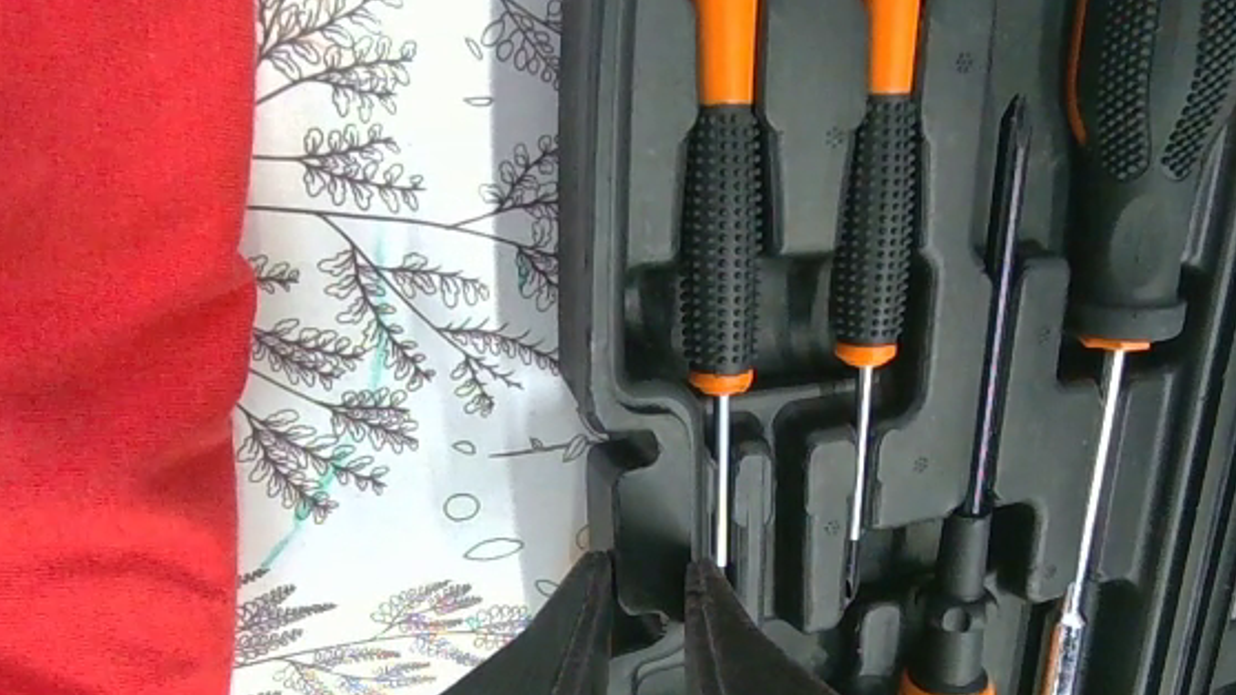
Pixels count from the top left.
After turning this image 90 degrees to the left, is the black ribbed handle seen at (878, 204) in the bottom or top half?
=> top
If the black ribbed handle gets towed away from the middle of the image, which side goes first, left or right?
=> right
